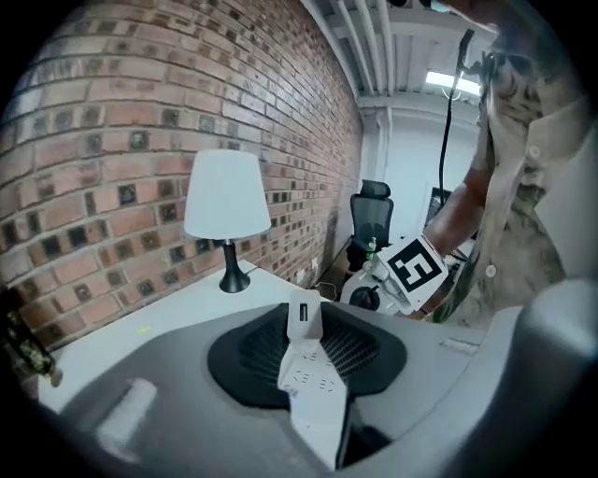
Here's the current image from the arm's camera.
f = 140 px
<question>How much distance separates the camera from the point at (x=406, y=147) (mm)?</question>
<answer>1820 mm</answer>
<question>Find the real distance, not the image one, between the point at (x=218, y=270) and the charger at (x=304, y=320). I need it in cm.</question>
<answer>46.1 cm</answer>
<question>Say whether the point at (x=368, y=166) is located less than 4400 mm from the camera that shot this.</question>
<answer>yes</answer>
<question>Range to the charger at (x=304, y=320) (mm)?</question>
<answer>100 mm</answer>
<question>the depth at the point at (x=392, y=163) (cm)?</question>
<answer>200.2 cm</answer>
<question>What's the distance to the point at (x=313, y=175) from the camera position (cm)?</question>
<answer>89.6 cm</answer>
